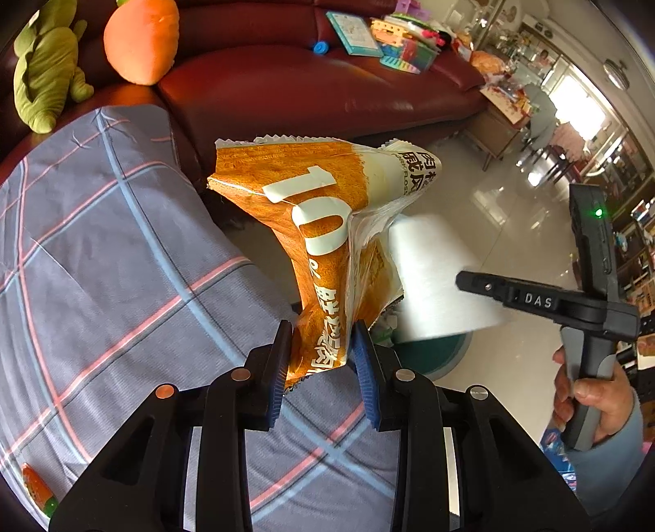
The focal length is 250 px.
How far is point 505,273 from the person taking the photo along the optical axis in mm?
993

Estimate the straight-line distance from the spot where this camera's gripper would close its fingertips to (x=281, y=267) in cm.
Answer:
61.3

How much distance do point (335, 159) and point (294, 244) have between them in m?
0.034

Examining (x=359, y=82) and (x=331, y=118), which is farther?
(x=359, y=82)

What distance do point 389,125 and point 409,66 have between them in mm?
506

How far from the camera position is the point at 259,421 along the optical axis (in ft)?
0.201

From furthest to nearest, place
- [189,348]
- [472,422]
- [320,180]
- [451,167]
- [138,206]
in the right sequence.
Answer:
1. [451,167]
2. [138,206]
3. [189,348]
4. [320,180]
5. [472,422]

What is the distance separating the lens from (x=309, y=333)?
0.351 ft

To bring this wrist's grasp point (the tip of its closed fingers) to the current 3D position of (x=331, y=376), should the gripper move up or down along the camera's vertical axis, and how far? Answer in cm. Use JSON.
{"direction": "down", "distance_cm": 4.4}

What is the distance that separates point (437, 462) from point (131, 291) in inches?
8.22

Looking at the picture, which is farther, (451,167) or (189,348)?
(451,167)

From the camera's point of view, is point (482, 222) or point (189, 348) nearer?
point (189, 348)

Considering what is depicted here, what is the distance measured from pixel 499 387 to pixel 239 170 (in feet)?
3.571

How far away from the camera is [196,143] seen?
0.371m

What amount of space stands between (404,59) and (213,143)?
1.078 m

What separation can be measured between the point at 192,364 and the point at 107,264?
115mm

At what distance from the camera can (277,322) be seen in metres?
0.176

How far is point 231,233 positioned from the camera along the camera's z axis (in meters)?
0.739

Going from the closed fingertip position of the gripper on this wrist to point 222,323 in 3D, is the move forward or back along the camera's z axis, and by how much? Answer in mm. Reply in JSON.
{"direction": "forward", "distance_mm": 33}

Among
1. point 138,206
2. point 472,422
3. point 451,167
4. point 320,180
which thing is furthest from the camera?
point 451,167

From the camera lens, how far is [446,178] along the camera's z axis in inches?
47.38

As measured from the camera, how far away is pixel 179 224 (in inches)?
7.43

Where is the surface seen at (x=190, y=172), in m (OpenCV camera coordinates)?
(-0.225, -0.164, 0.376)

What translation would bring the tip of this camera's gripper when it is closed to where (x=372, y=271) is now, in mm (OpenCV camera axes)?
(26, -32, -10)

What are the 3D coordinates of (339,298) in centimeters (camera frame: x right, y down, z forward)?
(0.7, 1.2, 9.3)

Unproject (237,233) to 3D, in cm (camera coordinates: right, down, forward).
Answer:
(-25.4, -10.1, 74.3)

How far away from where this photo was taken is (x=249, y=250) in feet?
2.391
